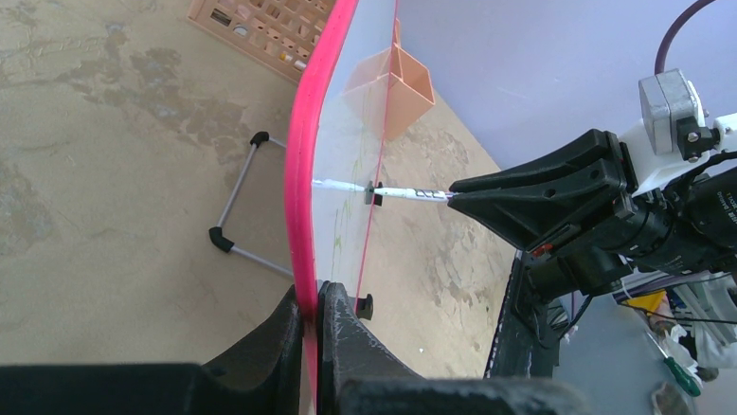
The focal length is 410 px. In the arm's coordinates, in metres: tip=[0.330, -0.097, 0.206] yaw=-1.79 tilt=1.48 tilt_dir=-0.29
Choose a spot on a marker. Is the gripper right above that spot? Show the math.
Marker: pixel (428, 194)
Going straight down, the gripper lands at: (166, 398)
Gap right in the image ≈ 0.160 m
Gap up in the image ≈ 0.175 m
Image right, in the arm's axes = (cos(yaw), sin(yaw)) = (cos(-1.79), sin(-1.79)) = (-0.217, -0.976)
Image up, in the arm's axes = (-sin(yaw), cos(yaw)) = (0.976, -0.217)
Move = gap right * image right + gap up * image up = 0.160 * (-0.217, -0.976) + 0.175 * (0.976, -0.217) = (0.136, -0.194) m
Goal = tip + move = (0.330, -0.097) + (0.136, -0.194) = (0.466, -0.291) m
Length of the move = sqrt(0.136^2 + (-0.194)^2) = 0.237 m
Lined up (within 0.02 m)? 0.237 >= 0.02, so no
